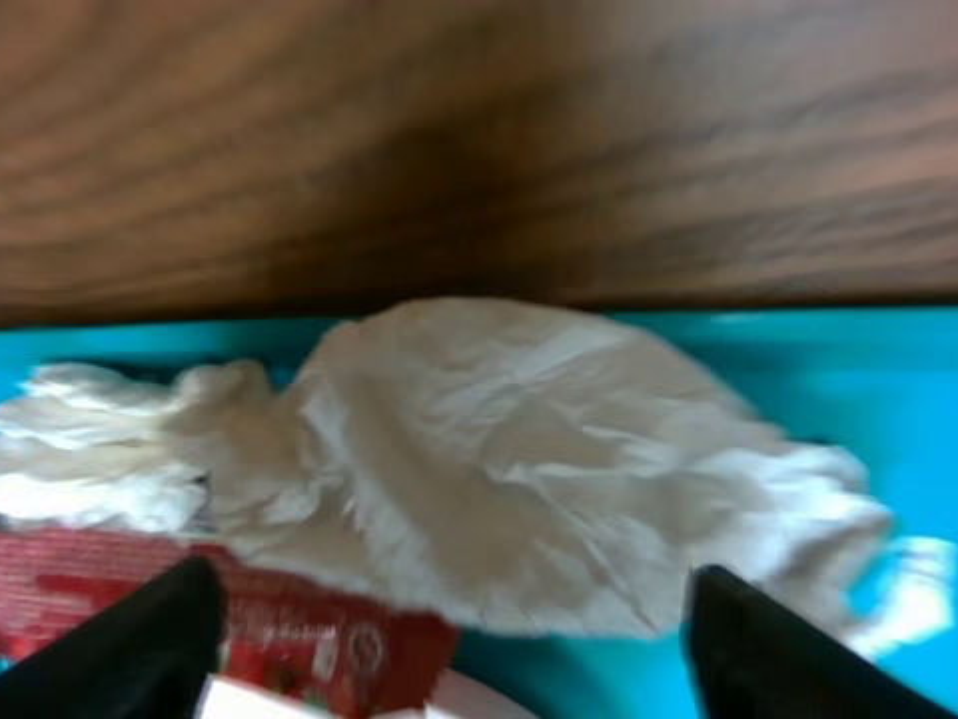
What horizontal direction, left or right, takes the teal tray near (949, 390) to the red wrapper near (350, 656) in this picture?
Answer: left
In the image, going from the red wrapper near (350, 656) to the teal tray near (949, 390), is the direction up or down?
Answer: up
